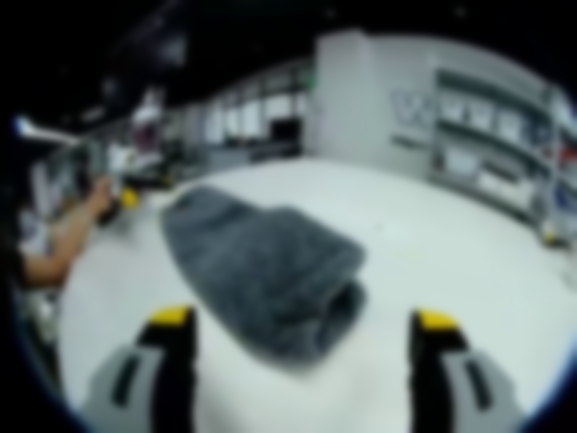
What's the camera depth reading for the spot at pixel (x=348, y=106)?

roughly 221 centimeters

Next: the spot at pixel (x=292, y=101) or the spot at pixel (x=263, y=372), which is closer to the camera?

the spot at pixel (x=263, y=372)

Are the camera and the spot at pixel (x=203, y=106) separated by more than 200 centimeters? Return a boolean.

true

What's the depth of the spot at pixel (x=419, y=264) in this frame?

roughly 25 centimeters

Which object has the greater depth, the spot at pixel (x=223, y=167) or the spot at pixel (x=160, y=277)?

the spot at pixel (x=223, y=167)

